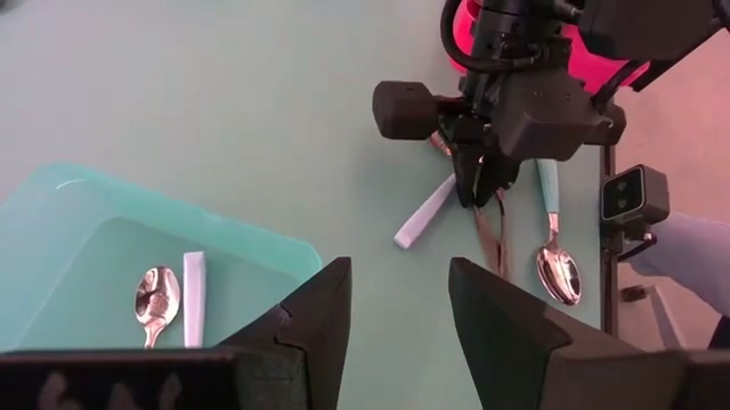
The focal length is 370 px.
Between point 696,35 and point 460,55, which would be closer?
point 696,35

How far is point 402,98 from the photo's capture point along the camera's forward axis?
271 mm

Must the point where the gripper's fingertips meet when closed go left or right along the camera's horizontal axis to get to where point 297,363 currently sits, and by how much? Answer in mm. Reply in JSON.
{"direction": "left", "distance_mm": 20}

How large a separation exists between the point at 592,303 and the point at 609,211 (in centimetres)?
8.6

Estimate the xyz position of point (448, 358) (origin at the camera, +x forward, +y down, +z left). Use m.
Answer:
(0.281, 0.114, -0.062)

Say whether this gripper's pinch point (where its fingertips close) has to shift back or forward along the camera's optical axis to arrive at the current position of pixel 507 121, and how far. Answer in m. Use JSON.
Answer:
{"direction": "forward", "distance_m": 0.122}

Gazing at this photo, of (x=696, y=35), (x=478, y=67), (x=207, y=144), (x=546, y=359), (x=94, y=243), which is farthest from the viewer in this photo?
(x=207, y=144)

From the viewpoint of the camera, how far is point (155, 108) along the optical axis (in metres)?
0.319

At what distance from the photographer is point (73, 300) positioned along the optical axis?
0.833ft

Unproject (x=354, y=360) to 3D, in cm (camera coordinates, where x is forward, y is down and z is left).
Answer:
(27.0, 11.1, 1.0)

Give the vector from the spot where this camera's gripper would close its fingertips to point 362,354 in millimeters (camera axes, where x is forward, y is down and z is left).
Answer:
(163, 89, 15)

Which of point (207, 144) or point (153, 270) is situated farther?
point (207, 144)

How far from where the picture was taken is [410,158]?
1.122 ft

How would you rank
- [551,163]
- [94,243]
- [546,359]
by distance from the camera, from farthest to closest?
[551,163]
[94,243]
[546,359]

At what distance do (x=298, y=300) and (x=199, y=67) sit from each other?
13.25 inches

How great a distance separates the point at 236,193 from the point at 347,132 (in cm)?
11.3

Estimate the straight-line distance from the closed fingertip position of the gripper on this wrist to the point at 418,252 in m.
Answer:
0.203

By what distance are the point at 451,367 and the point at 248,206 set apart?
7.98 inches

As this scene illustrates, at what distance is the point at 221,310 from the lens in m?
0.268

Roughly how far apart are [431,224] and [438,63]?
186 mm

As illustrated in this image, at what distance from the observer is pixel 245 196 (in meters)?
0.303

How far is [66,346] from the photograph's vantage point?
24.3cm

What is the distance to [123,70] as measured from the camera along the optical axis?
0.327 m

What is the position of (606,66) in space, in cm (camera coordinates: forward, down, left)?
(34.3, -13.3, -22.3)

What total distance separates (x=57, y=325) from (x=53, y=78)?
0.211 m

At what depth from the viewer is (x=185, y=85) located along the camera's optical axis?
0.332 meters

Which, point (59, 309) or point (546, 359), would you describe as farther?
point (59, 309)
